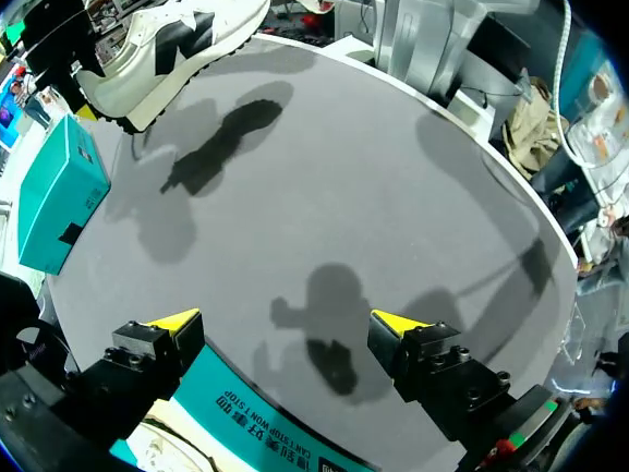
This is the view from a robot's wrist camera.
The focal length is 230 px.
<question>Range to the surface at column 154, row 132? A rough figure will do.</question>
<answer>~40 centimeters</answer>
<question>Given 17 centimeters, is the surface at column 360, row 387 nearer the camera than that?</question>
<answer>no</answer>
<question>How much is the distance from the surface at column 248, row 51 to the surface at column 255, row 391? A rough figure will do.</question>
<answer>~79 centimeters</answer>
